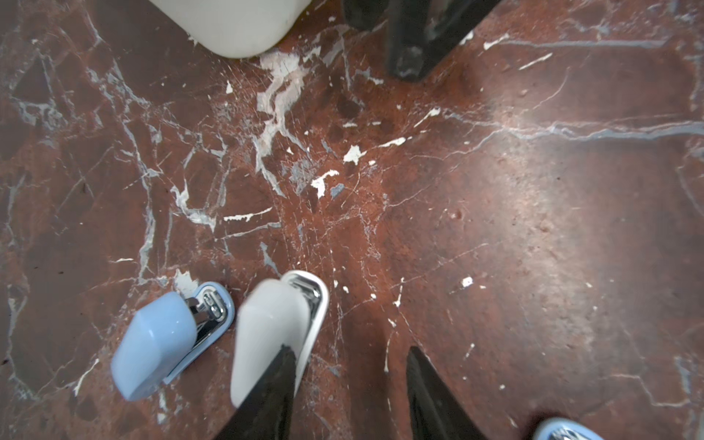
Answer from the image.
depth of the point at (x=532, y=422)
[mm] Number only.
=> 105
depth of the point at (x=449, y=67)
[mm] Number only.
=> 130
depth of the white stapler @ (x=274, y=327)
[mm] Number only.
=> 95
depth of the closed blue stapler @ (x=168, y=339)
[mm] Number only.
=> 107
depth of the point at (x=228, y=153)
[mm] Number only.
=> 154
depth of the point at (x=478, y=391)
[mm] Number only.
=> 111
